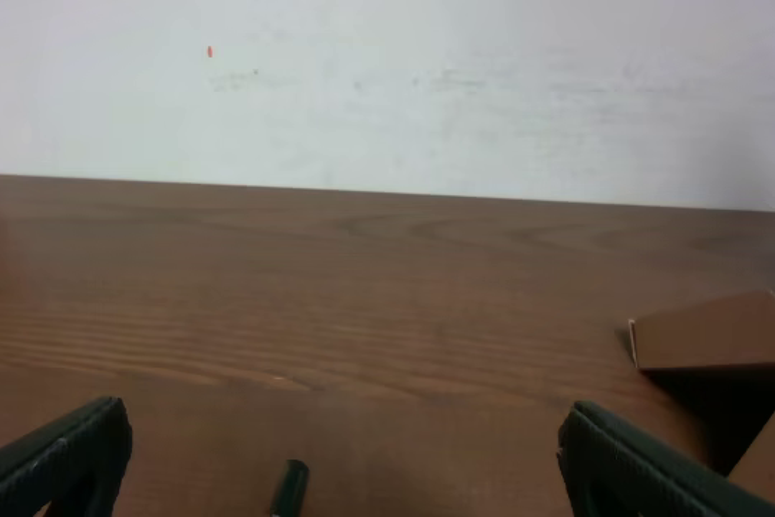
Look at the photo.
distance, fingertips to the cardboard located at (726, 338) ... 26.9 centimeters.
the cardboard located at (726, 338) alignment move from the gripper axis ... Right by 21.4 centimeters, down by 8.0 centimeters.
